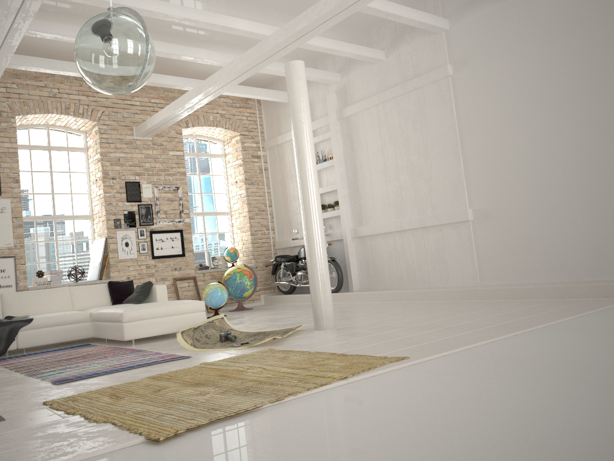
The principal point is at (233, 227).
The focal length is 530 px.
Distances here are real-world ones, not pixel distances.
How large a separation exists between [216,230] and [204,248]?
20.0 inches

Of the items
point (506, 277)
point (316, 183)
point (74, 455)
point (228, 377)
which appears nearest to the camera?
point (74, 455)

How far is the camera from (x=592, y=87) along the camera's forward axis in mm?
6641

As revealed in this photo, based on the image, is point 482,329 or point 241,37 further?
point 241,37

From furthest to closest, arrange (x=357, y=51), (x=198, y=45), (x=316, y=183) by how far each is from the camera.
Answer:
1. (x=198, y=45)
2. (x=357, y=51)
3. (x=316, y=183)

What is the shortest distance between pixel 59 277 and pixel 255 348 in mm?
5364

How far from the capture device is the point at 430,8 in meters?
8.46

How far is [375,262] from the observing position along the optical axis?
9.55 metres

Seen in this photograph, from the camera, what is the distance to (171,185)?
1051cm

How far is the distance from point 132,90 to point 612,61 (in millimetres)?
6205

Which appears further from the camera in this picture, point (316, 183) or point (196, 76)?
point (196, 76)

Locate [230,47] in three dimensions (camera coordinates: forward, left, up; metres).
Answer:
(9.68, 0.05, 3.26)

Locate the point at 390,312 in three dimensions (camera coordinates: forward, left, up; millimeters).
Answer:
(7123, -2088, -1127)

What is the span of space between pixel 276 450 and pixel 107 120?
8.59m

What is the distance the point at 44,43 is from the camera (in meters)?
8.76

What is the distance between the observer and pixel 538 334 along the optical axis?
14.5 ft

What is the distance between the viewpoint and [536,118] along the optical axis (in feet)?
23.6

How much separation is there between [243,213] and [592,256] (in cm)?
656

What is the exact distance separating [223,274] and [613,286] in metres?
6.65

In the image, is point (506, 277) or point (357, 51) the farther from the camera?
point (357, 51)

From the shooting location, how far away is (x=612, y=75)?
6.46 metres

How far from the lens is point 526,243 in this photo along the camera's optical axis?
291 inches

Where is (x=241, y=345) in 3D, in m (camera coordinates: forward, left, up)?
(5.38, -0.09, -1.18)
